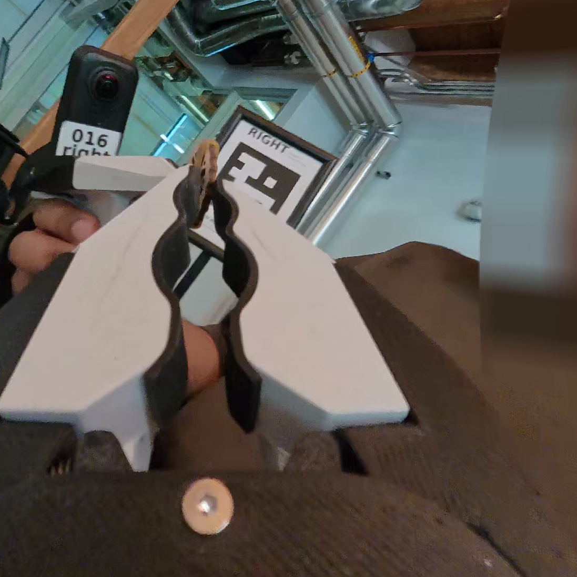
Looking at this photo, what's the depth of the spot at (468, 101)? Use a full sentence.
The photo places the spot at (468, 101) at a depth of 10.2 feet.
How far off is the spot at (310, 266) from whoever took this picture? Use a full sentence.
The distance between the lens and the spot at (310, 266) is 0.3 feet.
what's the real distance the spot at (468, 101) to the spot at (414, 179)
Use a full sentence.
distance from the spot at (468, 101) to the spot at (414, 179) is roughly 2.2 feet
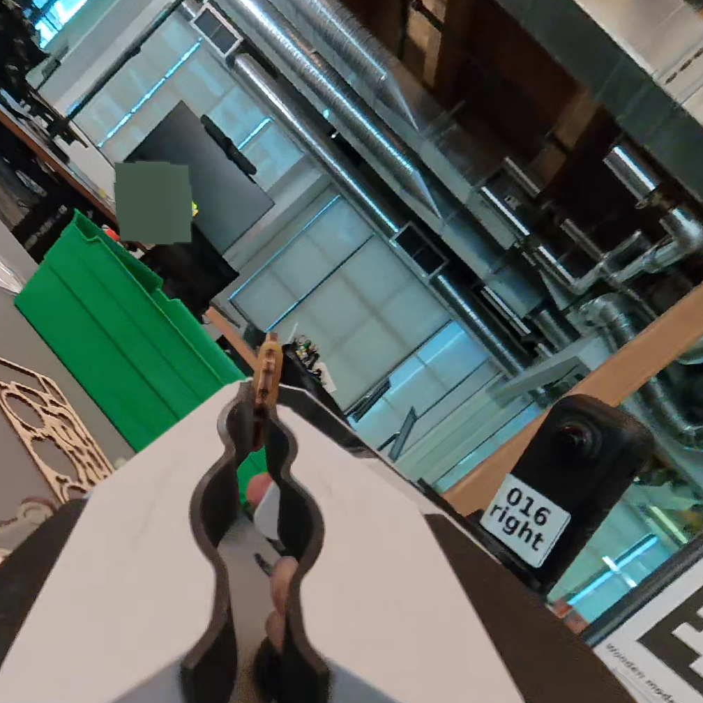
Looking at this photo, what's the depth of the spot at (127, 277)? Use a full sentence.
The photo places the spot at (127, 277) at a depth of 1.6 feet.
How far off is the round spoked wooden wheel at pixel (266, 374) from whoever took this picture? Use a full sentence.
The distance between the lens and the round spoked wooden wheel at pixel (266, 374) is 0.5 feet.
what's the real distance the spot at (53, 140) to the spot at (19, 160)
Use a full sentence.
distance from the spot at (53, 140) to the spot at (19, 160) is roughly 1.4 feet
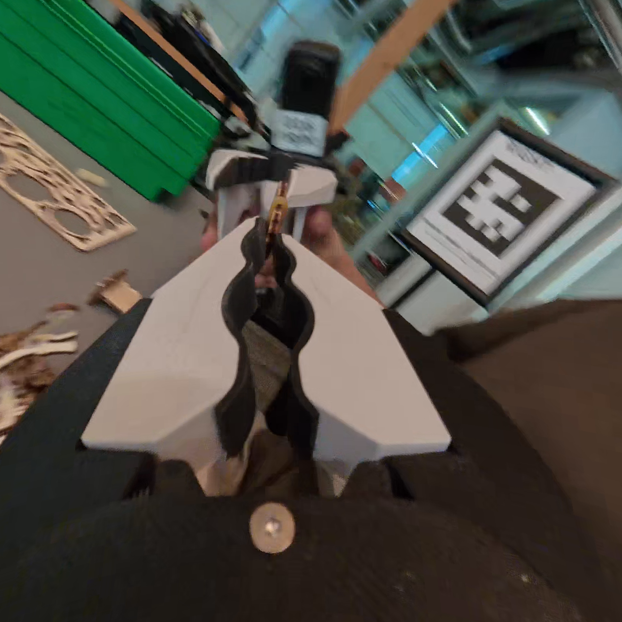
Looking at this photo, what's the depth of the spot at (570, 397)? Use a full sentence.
The photo places the spot at (570, 397) at a depth of 1.0 feet.
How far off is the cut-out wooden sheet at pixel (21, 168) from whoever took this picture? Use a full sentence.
The distance between the lens and the cut-out wooden sheet at pixel (21, 168) is 0.9 feet.
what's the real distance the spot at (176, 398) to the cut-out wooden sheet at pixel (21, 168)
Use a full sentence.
distance from the spot at (176, 398) to the cut-out wooden sheet at pixel (21, 168) is roughly 1.1 feet
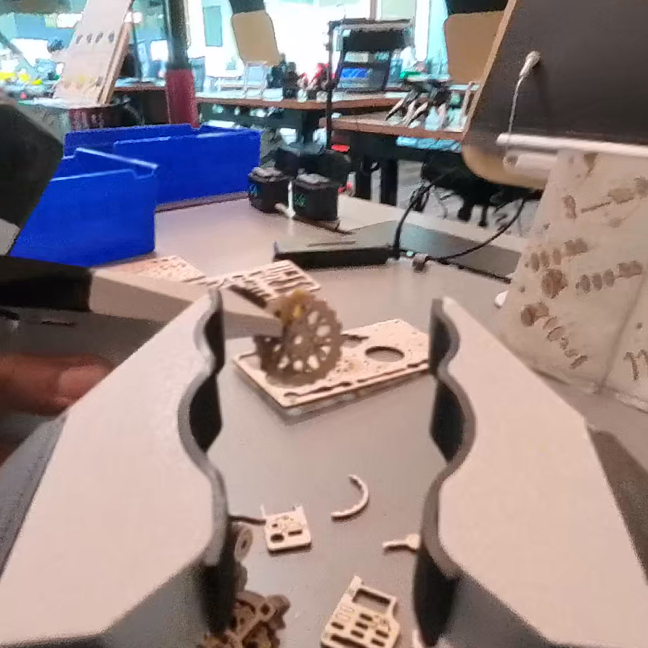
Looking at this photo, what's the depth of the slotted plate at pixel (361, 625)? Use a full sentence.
The photo places the slotted plate at pixel (361, 625) at a depth of 0.8 feet.
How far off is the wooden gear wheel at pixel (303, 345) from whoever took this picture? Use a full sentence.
The distance between the lens and the wooden gear wheel at pixel (303, 345) is 0.7 feet.
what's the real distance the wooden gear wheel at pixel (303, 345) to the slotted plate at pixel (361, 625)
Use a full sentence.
distance from the wooden gear wheel at pixel (303, 345) to the slotted plate at pixel (361, 625) is roughly 0.4 feet
